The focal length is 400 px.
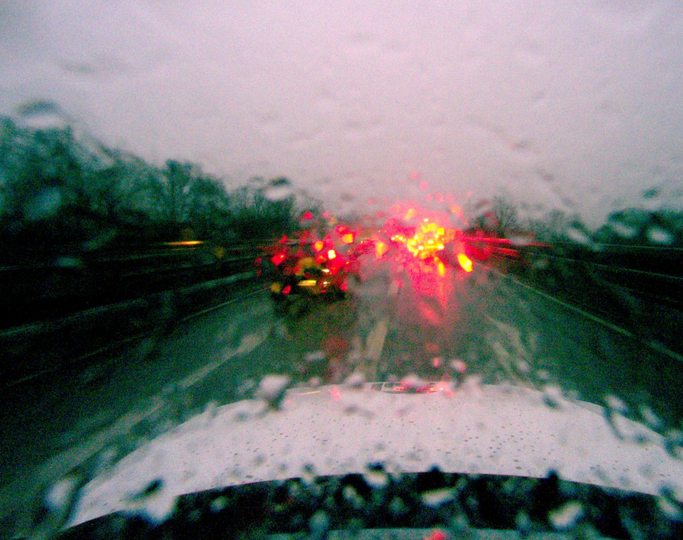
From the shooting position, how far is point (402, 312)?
752cm

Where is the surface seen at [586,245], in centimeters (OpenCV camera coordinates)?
(595, -54, 886)

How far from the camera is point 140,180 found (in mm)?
32289

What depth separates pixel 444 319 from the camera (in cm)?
683

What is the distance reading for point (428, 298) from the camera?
9.09 m

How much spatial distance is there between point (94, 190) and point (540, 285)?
32381 mm

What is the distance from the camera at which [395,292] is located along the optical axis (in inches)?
410

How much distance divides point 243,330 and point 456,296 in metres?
4.77

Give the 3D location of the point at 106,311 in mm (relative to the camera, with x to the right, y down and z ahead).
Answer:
(-4521, 757, 8655)

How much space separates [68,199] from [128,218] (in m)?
3.85

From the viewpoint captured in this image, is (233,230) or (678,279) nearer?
(678,279)

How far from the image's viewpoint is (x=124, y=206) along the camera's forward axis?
3217cm

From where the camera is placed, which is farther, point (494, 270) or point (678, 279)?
point (494, 270)

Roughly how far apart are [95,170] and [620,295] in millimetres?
36001

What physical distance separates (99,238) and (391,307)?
32004 mm

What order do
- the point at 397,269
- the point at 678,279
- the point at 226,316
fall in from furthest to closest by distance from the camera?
the point at 397,269 > the point at 226,316 > the point at 678,279

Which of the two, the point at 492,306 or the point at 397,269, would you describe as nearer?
the point at 492,306

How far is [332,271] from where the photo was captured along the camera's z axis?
795 centimetres

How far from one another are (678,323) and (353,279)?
7142 mm

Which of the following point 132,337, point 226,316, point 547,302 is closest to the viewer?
point 132,337

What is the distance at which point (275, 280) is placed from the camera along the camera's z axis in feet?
26.1

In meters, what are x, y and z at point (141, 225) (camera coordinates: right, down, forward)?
(-16.10, -3.76, 35.00)

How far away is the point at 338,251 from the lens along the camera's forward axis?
26.6 feet
